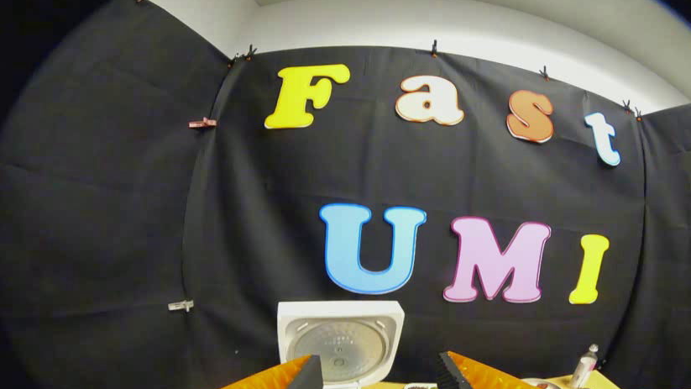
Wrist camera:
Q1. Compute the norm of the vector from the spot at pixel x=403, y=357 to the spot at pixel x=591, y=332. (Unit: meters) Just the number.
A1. 0.809

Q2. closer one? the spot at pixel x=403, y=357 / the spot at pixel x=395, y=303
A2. spot at pixel x=395, y=303

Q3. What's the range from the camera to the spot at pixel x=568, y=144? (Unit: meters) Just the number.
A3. 0.737

